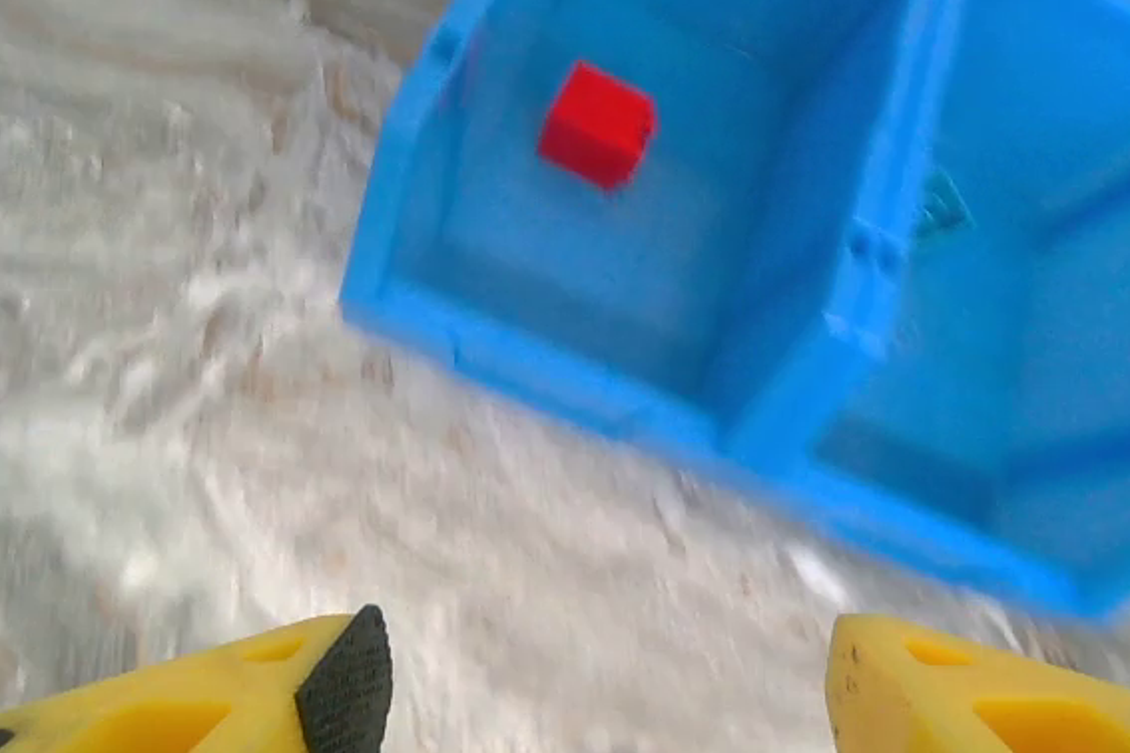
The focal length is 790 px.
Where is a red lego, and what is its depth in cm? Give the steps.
Position in the image: (602, 122)
Edges: (555, 105), (645, 152)
Size in the image = sqrt((645 - 555)^2 + (152 - 105)^2) = 102 px
Actual size: about 4.2 cm
Depth = focal length * actual size / size in the image = 790 * 4.2 / 102 = 32.5 cm
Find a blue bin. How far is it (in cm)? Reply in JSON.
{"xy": [897, 281], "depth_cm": 24.5}
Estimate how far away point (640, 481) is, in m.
0.324
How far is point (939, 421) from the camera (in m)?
0.363
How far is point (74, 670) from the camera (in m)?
0.258
